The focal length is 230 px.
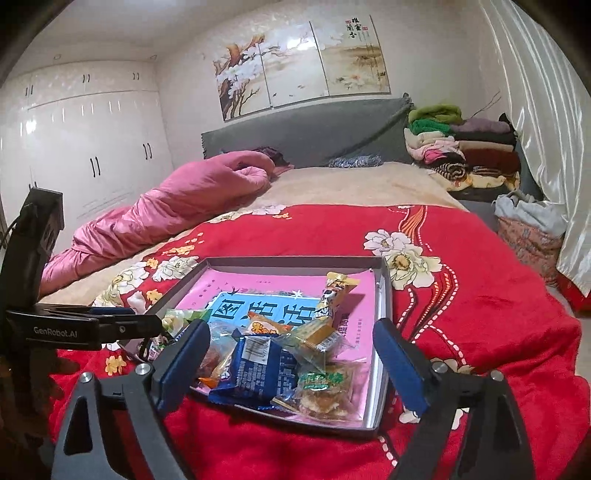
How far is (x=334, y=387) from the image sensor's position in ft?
0.464

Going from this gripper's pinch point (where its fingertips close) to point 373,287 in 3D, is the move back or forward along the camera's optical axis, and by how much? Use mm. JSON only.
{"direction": "forward", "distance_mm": 138}

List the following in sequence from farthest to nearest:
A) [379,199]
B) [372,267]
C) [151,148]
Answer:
[151,148] > [379,199] > [372,267]

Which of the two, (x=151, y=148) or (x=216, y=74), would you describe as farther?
(x=151, y=148)

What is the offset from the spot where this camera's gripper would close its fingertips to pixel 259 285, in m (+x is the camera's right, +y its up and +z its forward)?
(-0.051, -0.004, 0.204)

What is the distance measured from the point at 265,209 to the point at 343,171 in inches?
35.55

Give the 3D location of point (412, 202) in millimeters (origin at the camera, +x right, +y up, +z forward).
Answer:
(362, 170, 606)

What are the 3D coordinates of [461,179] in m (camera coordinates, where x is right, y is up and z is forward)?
(1.082, 0.506, 1.089)

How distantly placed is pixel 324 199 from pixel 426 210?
0.351m

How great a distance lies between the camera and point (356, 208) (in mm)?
580

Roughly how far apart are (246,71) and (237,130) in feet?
2.475

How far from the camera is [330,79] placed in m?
1.674

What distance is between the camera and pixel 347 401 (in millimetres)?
138

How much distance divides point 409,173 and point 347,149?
2.810 feet

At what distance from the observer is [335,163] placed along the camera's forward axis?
1.686 meters

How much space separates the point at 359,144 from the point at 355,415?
200.0 cm

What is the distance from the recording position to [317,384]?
14.3 centimetres

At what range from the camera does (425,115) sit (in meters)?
1.221

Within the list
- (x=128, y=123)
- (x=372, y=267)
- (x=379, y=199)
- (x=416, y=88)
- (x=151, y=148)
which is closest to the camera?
(x=372, y=267)

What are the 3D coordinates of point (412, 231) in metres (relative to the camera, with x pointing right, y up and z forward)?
(0.246, 0.056, 0.421)

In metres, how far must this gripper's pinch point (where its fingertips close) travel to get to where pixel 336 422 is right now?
0.081

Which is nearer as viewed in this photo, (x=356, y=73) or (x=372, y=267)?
(x=372, y=267)

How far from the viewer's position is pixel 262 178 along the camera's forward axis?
1.137 m

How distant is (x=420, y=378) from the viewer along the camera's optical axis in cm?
6.2

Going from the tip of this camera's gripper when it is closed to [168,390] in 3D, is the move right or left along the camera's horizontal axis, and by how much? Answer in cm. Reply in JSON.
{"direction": "left", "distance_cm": 4.5}

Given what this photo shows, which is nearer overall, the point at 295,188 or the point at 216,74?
the point at 295,188

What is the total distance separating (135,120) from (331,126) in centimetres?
232.2
